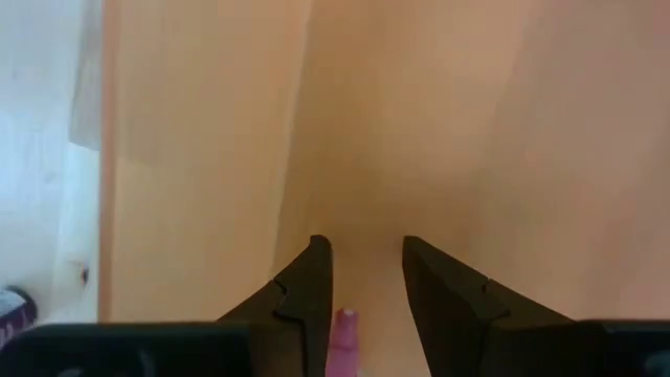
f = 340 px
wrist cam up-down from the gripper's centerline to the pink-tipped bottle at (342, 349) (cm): down 3.7
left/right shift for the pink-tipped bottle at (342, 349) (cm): left 0.8
